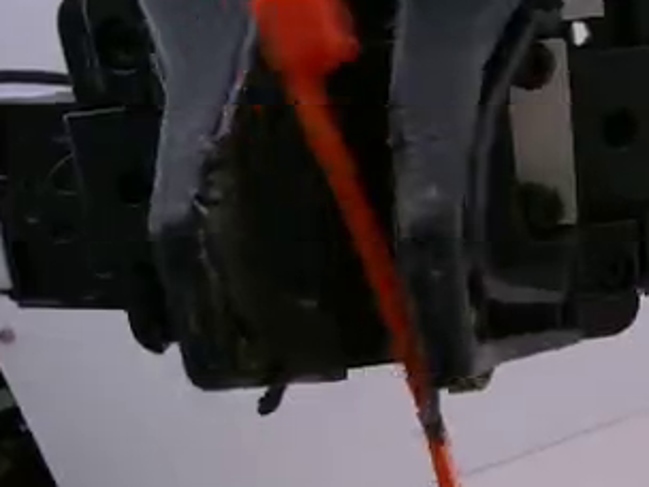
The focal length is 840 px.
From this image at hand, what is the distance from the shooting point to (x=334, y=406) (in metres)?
0.85

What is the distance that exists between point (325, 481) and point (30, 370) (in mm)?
304

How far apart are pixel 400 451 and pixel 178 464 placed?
0.734ft

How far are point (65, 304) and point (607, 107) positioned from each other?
0.16 m

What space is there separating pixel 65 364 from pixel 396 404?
322 millimetres

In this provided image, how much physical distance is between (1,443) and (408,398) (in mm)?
1448

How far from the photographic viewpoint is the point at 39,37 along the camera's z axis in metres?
0.80

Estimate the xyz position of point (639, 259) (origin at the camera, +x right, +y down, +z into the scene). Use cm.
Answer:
(5.7, 0.3, 14.7)

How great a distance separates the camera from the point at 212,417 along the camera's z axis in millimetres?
852

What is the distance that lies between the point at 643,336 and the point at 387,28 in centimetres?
79.1

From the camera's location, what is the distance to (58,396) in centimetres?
85.2

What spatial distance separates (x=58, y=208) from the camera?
0.772ft

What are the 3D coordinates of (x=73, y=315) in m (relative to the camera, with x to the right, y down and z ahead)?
(-0.233, 0.069, 0.836)

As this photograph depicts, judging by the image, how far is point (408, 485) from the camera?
0.86 metres

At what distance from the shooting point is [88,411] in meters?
0.85

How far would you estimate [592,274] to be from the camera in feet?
0.47

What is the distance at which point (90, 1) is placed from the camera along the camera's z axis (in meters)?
0.15

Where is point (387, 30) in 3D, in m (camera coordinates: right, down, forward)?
(0.010, -0.033, 0.132)
